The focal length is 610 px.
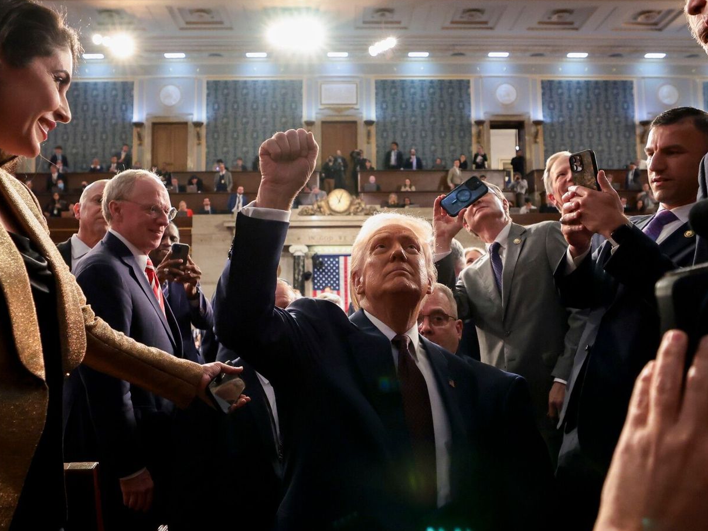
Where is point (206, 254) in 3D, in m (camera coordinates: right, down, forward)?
(-2.62, -0.19, 10.80)

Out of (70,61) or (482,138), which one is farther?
(482,138)

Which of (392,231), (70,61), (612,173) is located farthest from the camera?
(612,173)

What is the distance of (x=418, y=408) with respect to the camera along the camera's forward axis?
4.95 feet

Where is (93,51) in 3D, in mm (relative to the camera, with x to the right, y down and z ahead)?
(-6155, -5064, 14396)

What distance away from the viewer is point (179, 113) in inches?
601

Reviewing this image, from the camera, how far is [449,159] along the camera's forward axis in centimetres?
1533

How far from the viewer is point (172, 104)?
50.1 feet

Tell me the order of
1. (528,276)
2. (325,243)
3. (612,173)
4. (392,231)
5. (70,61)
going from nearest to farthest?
1. (70,61)
2. (392,231)
3. (528,276)
4. (325,243)
5. (612,173)

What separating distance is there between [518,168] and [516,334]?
1251cm

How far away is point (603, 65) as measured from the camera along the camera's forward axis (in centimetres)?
1503

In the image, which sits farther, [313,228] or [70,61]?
[313,228]

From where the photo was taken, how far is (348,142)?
50.3ft

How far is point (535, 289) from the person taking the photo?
103 inches

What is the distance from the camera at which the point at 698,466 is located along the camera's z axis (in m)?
0.48

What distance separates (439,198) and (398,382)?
57.7 inches

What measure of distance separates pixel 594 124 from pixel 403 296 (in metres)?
15.3

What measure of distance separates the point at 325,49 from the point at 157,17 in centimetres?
382

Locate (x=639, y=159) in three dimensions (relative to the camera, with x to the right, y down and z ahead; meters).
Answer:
(7.15, -2.66, 15.16)

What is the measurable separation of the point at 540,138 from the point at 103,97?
11.0 metres

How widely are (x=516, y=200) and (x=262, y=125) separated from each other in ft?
22.2

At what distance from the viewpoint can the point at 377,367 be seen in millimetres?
1508

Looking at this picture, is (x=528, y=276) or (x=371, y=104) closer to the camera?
(x=528, y=276)
